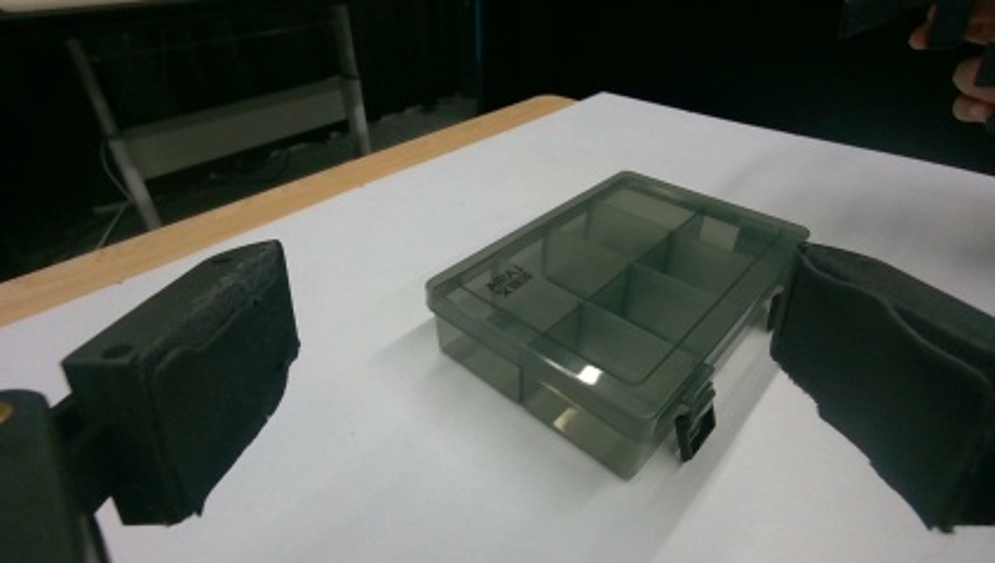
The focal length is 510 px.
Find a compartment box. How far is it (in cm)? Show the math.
Position in the image: (594, 310)
Edges: (494, 244), (721, 356)
Apparent size = √((721 - 494)² + (356 - 244)²) = 253 px
Actual size ≈ 13.5 cm
Depth = focal length · actual size / apparent size = 510 · 13.5 / 253 = 27.2 cm
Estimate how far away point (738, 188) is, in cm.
45.8
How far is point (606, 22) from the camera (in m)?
1.09
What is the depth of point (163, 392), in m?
0.06
